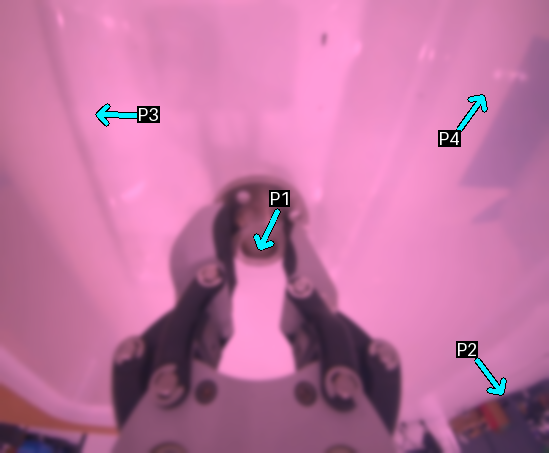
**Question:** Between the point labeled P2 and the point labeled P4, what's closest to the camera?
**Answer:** point labeled P4

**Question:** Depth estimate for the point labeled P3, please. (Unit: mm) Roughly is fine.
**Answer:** 111

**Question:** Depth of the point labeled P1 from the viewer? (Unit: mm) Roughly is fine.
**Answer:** 136

